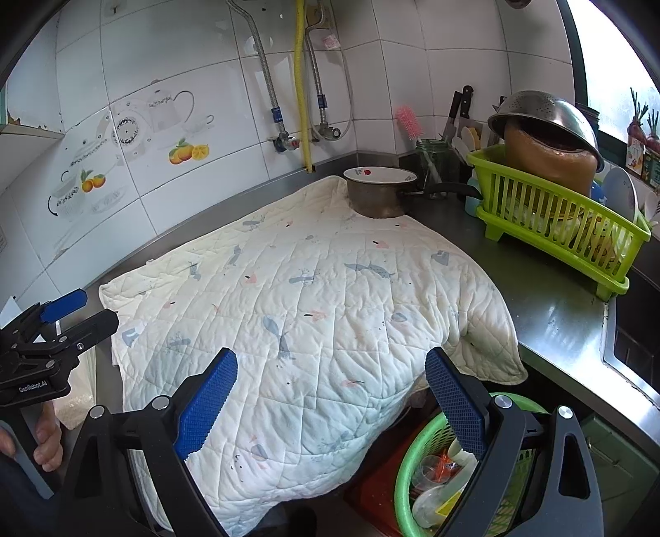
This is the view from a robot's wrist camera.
additional distance point [429, 188] beyond point [517, 173]: 18.1cm.
the green perforated trash basket at [417, 450] depth from viewpoint: 26.5cm.
point [445, 426] distance to camera: 30.2cm.
